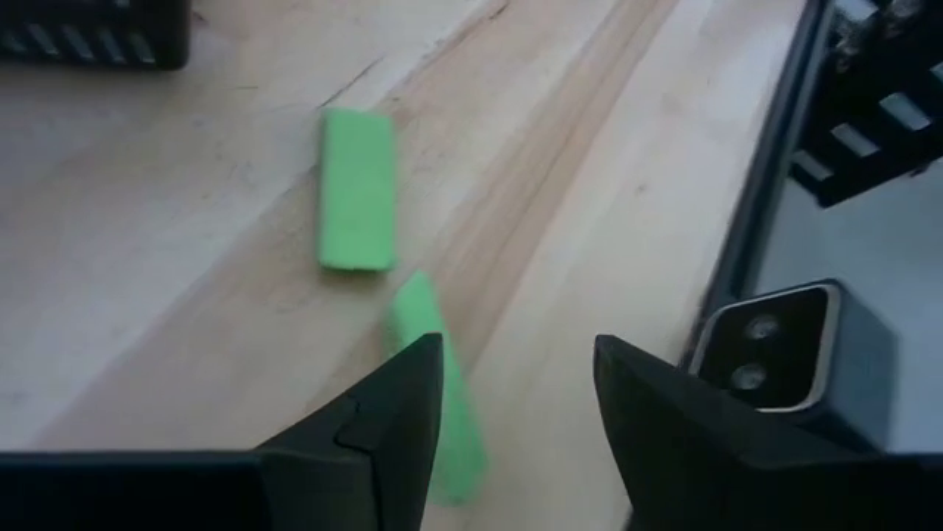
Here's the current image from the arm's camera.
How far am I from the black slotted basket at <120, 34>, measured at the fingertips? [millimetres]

About 127 millimetres straight-line.

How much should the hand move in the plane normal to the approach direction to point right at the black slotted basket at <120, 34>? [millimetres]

The gripper should go 100 millimetres to the left and 70 millimetres up.

